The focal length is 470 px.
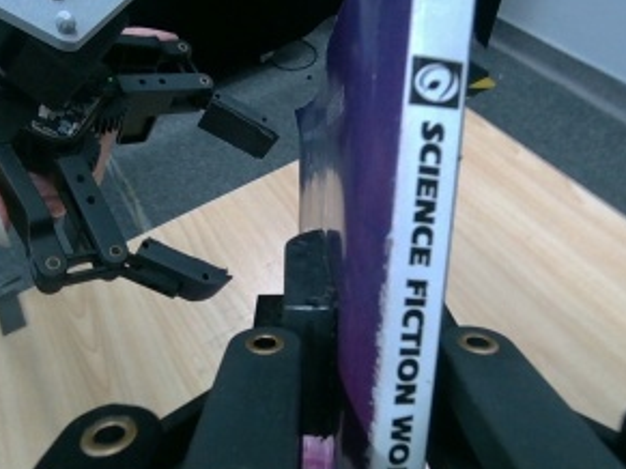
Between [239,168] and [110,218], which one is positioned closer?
[110,218]

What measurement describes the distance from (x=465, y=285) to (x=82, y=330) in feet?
1.098

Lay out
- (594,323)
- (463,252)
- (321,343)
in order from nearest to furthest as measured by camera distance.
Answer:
(321,343), (594,323), (463,252)

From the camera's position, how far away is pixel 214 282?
0.196 meters

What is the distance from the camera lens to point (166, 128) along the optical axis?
5.017ft

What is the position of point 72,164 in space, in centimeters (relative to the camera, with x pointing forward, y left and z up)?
(18.9, 9.9, 2.9)

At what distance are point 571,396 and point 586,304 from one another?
0.085 meters

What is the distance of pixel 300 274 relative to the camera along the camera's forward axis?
0.299ft

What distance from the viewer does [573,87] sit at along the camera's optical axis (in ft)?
4.958

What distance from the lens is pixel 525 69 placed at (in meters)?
1.593

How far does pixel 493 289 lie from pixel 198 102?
29.0 centimetres

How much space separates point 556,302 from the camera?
1.284ft

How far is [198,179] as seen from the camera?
4.489 ft

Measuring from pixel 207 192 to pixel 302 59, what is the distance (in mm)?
696

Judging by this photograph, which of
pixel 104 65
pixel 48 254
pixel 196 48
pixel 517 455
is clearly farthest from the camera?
pixel 196 48

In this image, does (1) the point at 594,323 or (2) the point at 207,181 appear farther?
(2) the point at 207,181

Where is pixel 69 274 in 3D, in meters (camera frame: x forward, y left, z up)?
(0.178, 0.094, -0.015)

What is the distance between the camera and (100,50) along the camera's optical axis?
0.562ft

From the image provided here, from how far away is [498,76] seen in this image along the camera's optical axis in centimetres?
158.6

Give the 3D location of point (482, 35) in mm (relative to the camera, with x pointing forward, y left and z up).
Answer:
(1390, -501, 588)

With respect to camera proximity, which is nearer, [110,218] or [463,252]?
[110,218]

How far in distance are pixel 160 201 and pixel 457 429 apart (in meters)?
1.346

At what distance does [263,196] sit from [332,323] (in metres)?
0.413
